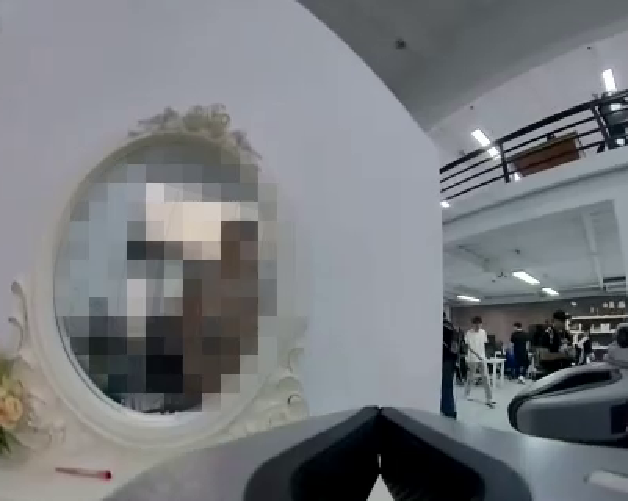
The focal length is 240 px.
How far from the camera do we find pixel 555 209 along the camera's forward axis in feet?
5.632

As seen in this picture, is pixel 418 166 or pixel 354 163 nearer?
pixel 354 163

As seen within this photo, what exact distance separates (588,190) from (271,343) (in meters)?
2.958

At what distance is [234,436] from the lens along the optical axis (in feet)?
1.387

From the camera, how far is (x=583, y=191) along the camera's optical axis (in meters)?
1.398

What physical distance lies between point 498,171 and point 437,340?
310.9cm

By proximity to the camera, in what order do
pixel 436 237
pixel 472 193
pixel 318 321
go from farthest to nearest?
pixel 472 193 → pixel 436 237 → pixel 318 321

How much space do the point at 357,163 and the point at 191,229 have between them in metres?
0.553

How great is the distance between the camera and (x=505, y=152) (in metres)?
2.512

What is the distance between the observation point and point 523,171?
92.06 inches

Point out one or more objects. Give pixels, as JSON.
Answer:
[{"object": "mirror", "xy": [168, 313]}, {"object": "hall", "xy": [481, 357]}]

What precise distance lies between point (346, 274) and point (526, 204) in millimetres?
2781

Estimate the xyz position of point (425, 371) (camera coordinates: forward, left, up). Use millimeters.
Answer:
(733, -401, -452)

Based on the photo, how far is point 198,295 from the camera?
1.693 ft

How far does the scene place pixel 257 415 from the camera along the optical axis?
0.454 metres

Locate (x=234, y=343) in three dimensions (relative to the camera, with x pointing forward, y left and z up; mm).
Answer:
(509, 185, -200)

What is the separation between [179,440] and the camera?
1.223 feet

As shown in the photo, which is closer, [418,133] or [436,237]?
[436,237]
